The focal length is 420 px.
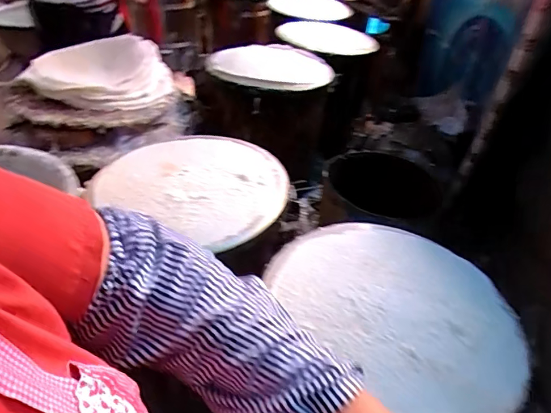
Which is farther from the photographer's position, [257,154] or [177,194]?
[257,154]

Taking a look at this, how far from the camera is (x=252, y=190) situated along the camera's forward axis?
0.79 metres

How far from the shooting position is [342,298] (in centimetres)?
60.6

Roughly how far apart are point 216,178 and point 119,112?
481 mm

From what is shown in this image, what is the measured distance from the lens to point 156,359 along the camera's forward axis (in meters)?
0.32

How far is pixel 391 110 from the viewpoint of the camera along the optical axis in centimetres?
151.9

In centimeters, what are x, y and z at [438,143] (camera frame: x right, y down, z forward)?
(52.5, -20.2, 134.2)

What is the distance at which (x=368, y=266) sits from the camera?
657 millimetres

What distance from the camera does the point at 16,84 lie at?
1.15m

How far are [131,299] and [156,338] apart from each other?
0.122 ft

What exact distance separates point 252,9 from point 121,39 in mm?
1151

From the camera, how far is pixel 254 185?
2.623ft

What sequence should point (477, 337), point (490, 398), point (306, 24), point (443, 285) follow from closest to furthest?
point (490, 398), point (477, 337), point (443, 285), point (306, 24)

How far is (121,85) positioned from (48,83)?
0.18 m

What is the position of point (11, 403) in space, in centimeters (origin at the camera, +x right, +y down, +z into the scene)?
(-12.3, 9.1, 19.4)

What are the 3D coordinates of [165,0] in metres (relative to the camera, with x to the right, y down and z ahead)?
(-0.636, -1.188, 2.400)

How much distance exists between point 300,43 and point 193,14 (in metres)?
0.88

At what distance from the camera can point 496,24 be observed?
55.15 inches

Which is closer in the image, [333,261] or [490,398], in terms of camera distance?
[490,398]

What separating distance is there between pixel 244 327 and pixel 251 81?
989 mm

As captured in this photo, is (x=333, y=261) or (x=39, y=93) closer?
(x=333, y=261)

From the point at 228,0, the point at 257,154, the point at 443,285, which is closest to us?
the point at 443,285

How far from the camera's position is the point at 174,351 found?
0.32 meters
